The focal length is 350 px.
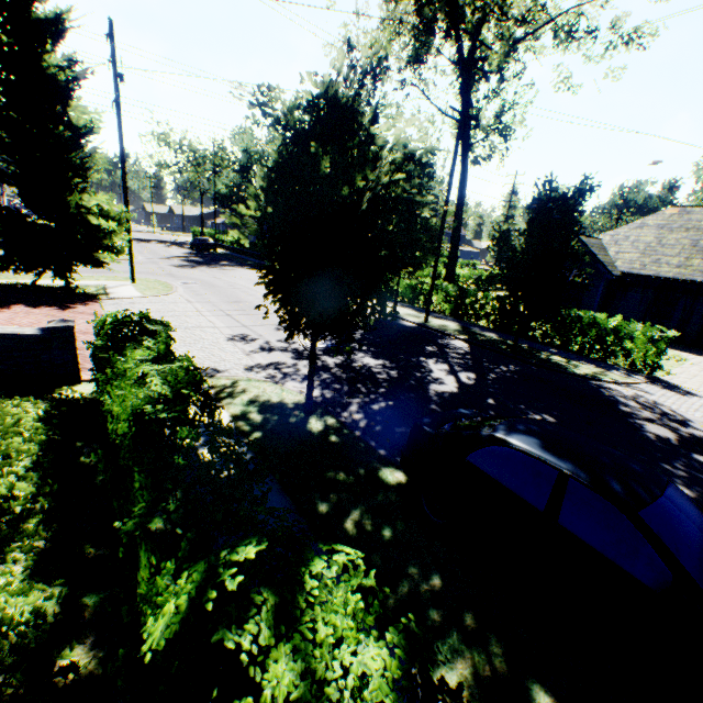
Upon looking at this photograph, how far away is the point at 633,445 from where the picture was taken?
7.89 m

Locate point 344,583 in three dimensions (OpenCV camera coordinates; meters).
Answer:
(-0.05, 1.54, 2.33)

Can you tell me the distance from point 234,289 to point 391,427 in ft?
55.0

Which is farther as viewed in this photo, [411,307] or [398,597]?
[411,307]

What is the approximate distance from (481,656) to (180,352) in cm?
977

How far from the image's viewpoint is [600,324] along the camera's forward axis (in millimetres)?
13867

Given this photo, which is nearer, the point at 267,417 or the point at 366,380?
the point at 267,417

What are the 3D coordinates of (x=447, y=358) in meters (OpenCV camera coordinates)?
(3.45, 0.26, 12.62)

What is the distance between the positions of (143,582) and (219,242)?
184ft

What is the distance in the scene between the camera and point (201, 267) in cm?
2936

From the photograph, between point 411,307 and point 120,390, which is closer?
point 120,390

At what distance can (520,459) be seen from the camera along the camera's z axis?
13.5 feet

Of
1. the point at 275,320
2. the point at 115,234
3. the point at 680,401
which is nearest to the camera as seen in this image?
the point at 680,401

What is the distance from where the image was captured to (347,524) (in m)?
4.77

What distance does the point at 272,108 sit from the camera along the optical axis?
214 inches

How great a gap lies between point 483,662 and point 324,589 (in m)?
2.28

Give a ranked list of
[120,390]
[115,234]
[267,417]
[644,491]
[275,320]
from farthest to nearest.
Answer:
[115,234] → [275,320] → [267,417] → [120,390] → [644,491]

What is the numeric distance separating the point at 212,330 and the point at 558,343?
15455 millimetres

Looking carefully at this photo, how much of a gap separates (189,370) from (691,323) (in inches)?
1001

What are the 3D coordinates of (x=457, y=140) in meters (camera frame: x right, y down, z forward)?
(4.53, -9.04, 15.02)

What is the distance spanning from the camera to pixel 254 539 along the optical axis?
7.27ft

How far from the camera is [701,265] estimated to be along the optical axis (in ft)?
63.2

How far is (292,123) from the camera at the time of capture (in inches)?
225
